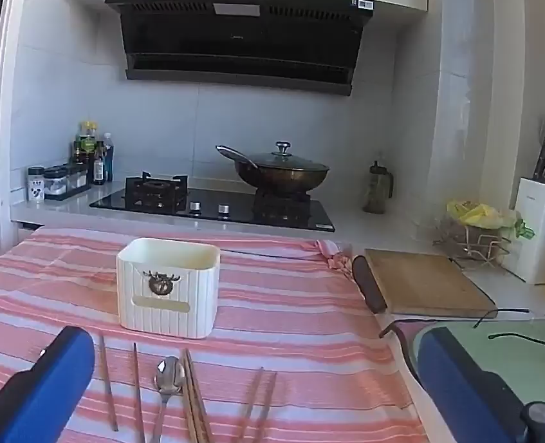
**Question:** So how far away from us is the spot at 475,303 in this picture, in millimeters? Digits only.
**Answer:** 653

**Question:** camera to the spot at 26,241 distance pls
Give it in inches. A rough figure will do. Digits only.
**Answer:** 36

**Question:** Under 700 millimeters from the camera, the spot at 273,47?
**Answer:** no

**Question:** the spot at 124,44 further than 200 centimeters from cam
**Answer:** no

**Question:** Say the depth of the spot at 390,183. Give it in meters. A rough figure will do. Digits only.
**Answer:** 1.43

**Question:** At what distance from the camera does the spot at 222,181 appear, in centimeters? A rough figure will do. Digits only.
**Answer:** 160

